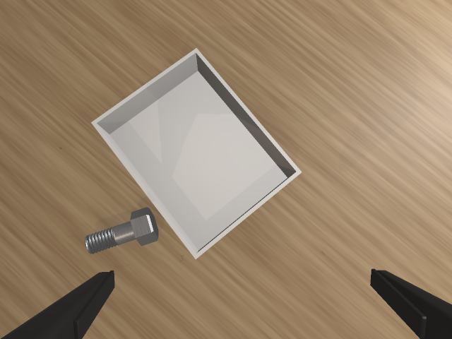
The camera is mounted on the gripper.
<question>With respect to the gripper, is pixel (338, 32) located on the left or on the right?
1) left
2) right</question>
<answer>2</answer>
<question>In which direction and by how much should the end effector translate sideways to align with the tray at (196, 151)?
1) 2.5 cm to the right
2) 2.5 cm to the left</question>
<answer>2</answer>
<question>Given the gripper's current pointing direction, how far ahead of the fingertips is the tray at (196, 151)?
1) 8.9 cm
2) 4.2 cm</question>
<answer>1</answer>
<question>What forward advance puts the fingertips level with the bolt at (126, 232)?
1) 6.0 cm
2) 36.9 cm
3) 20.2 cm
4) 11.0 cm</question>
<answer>1</answer>
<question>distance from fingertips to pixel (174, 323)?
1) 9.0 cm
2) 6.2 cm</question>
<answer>1</answer>
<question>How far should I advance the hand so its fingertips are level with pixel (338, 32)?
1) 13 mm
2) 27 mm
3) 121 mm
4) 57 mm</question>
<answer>3</answer>
